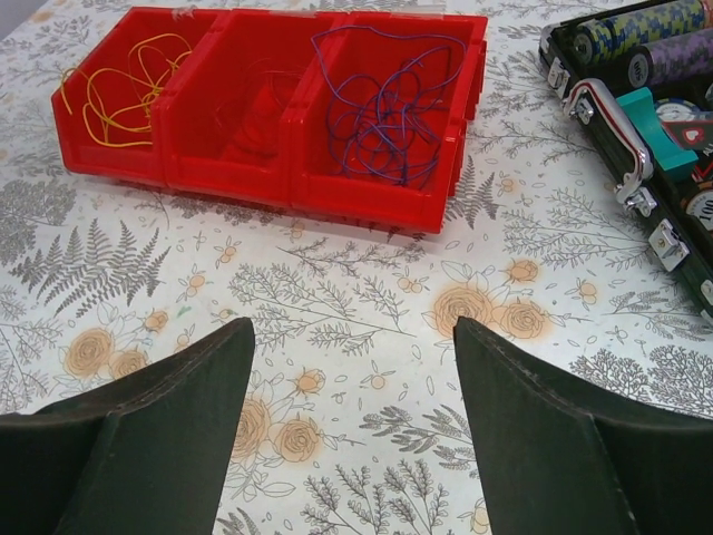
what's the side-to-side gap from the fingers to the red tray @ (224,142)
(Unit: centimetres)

12.7 centimetres left

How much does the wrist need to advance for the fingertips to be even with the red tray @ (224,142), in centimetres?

28.4 centimetres

